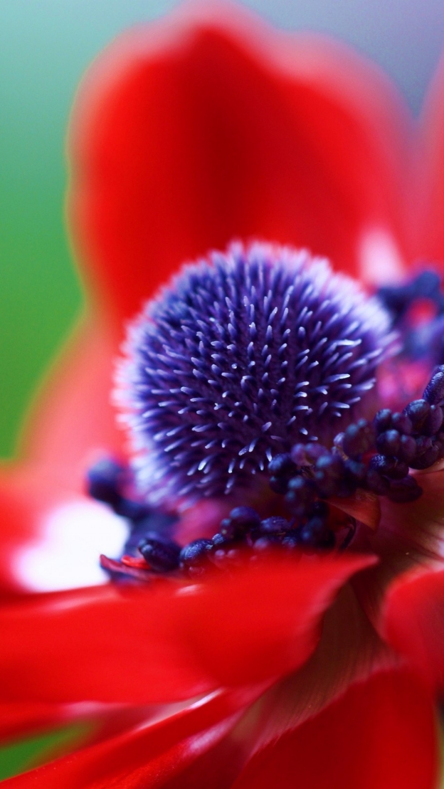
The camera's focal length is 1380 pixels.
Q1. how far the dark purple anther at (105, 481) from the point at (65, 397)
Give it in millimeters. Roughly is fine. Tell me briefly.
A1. About 18 mm, straight-line.

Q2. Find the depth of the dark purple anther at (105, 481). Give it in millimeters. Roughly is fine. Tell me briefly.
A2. 73 mm, roughly.

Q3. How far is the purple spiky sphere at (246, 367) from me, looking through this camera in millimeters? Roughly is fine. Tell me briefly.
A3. Around 62 mm.

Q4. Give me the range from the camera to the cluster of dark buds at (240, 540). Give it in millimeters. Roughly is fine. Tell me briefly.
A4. It's 60 mm away.

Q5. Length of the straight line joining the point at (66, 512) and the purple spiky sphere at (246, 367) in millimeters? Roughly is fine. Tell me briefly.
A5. Somewhere around 21 mm.

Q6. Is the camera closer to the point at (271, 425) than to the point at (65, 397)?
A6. Yep

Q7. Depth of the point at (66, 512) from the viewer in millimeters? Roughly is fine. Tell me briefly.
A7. 79 mm.

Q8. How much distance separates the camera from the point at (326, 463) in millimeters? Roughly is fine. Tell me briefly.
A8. The point at (326, 463) sits about 58 mm away.

